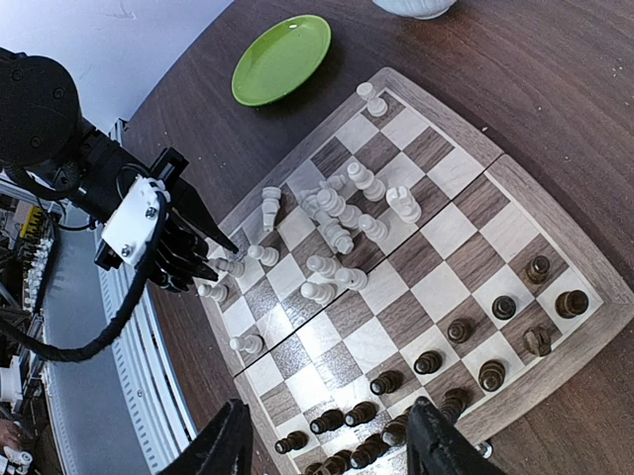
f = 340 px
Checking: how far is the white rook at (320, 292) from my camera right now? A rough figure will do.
About 24cm
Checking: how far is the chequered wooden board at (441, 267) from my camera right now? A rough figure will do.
About 21cm
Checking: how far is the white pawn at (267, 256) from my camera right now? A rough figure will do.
About 28cm
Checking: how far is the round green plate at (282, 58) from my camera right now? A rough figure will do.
About 39cm
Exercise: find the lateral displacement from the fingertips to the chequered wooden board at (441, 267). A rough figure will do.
Right 8cm
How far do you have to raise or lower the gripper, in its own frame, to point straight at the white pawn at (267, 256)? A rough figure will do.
Down 4cm
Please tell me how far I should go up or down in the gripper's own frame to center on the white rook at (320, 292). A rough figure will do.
Down 5cm
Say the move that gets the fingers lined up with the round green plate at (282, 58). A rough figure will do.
Left 5cm, then up 14cm
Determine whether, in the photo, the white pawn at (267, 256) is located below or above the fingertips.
Above
